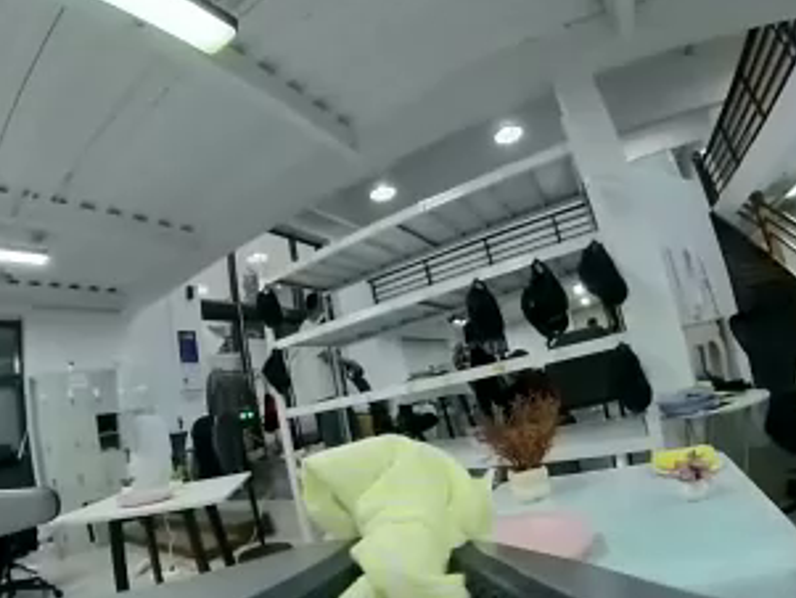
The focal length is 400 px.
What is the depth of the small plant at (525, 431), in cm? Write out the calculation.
Real size ≈ 19.9 cm
Endpoints: (499, 455), (559, 403)
Size in the image = √((559 − 499)² + (455 − 403)²) = 79 px
Depth = focal length × real size / size in the image = 400 × 19.9 / 79 = 100.8 cm
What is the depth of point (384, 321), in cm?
236.2
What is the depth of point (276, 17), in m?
1.62
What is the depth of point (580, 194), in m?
2.07
